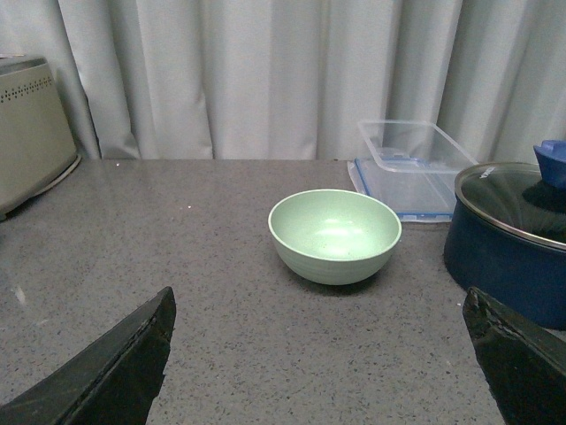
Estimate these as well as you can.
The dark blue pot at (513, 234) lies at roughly 0.292 m from the camera.
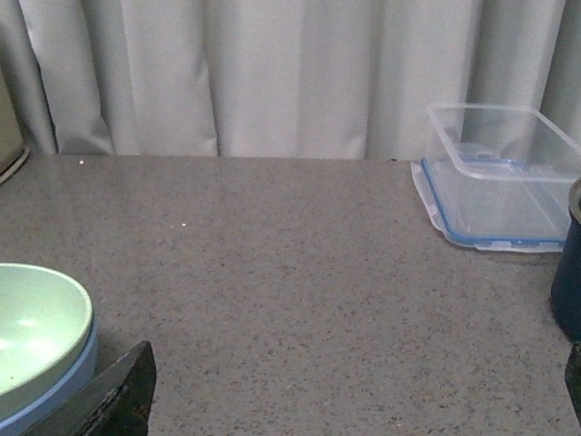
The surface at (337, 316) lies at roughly 0.383 m from the camera.
